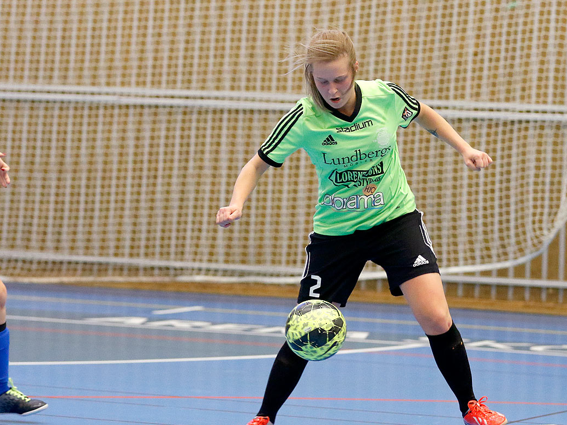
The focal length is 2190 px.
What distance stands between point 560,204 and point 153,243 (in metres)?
4.80

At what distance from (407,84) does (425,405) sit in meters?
11.0

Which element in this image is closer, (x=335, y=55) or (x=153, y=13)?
(x=335, y=55)

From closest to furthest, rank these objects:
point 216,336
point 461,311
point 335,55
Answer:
point 335,55
point 216,336
point 461,311

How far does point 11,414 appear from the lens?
9.99 meters

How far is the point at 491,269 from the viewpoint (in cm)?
2134

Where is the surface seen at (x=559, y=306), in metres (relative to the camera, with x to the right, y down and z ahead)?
(2.68, 0.92, 21.29)

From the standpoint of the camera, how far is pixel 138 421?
385 inches

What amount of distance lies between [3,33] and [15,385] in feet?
42.4

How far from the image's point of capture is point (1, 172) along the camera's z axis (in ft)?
32.0

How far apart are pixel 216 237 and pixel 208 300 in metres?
1.51

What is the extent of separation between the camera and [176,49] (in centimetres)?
2325

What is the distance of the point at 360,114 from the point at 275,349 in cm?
678

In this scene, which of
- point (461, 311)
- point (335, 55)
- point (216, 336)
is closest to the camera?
point (335, 55)

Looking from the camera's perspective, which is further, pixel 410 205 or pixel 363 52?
pixel 363 52

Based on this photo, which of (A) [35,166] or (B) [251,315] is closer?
(B) [251,315]

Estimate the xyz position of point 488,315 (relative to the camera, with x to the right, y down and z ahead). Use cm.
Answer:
(195, 98, 2079)

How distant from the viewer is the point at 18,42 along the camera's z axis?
24.1 m

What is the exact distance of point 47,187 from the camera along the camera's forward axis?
2396cm

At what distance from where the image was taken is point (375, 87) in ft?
29.7

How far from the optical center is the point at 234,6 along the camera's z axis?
22921mm

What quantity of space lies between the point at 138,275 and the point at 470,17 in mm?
4765

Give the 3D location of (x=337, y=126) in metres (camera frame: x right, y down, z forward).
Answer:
(0.21, -0.34, 8.70)
